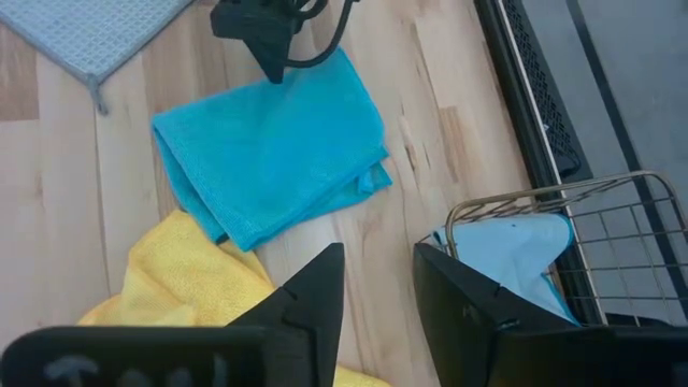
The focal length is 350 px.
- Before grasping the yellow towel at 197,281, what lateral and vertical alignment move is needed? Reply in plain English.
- Move 0.138 m left and 0.118 m down.
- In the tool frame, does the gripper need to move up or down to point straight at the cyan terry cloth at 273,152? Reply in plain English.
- The gripper should go down.
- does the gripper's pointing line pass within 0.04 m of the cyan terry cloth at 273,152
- No.
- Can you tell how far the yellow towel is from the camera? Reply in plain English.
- Roughly 0.298 m.
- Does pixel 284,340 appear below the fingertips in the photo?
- Yes.
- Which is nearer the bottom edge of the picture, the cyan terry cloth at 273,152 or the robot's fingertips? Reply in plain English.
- The robot's fingertips are nearer the bottom of the picture than the cyan terry cloth at 273,152.
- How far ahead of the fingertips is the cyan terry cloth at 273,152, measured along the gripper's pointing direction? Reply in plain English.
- Around 0.227 m forward.
